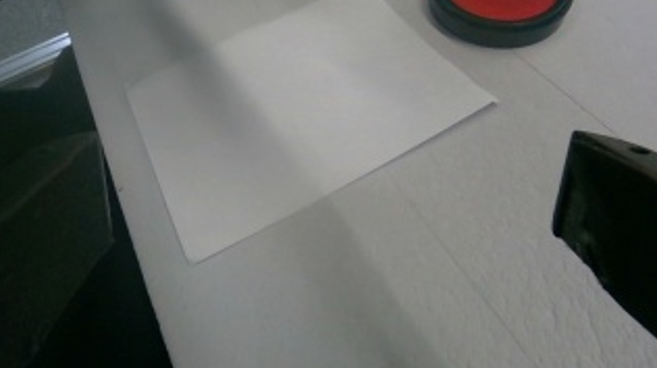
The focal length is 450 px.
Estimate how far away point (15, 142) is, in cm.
28.0
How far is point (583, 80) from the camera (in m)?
0.208
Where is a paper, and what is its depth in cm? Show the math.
Position in the image: (283, 113)
Edge pixels: (158, 177), (421, 41)
Apparent span = sqrt((421 - 158)^2 + (177 - 41)^2) = 296 px
Actual span: about 14.6 cm
Distance from the camera = focal length * actual span / apparent span = 450 * 14.6 / 296 = 22.2 cm
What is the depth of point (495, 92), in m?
0.210
